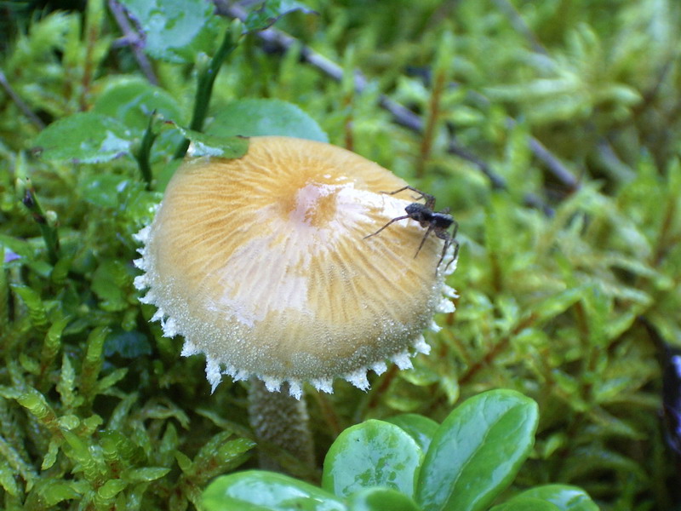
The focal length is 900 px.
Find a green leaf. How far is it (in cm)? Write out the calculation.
Location: (266, 120)
Opposite edges: (214, 117), (318, 124)
Size in pixels = √((318 − 214)² + (124 − 117)²) = 104 px
Real size ≈ 1.4 cm
Depth = focal length × real size / size in pixels = 900 × 1.4 / 104 = 12.1 cm
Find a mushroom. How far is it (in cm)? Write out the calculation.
Location: (291, 269)
Opposite edges: (138, 236), (452, 305)
Size in pixels = √((452 − 138)² + (305 − 236)²) = 321 px
Real size ≈ 3.7 cm
Depth = focal length × real size / size in pixels = 900 × 3.7 / 321 = 10.4 cm
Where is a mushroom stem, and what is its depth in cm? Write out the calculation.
Location: (279, 425)
Opposite edges: (257, 378), (308, 466)
Size in pixels = √((308 − 257)² + (466 − 378)²) = 102 px
Real size ≈ 1.4 cm
Depth = focal length × real size / size in pixels = 900 × 1.4 / 102 = 12.4 cm
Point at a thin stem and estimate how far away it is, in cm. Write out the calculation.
Location: (207, 88)
Opposite edges: (178, 158), (231, 25)
Size in pixels = √((231 − 178)² + (158 − 25)²) = 143 px
Real size ≈ 1.9 cm
Depth = focal length × real size / size in pixels = 900 × 1.9 / 143 = 12.0 cm
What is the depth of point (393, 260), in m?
0.106
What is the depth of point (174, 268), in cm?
10.4
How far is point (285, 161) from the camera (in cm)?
11.4
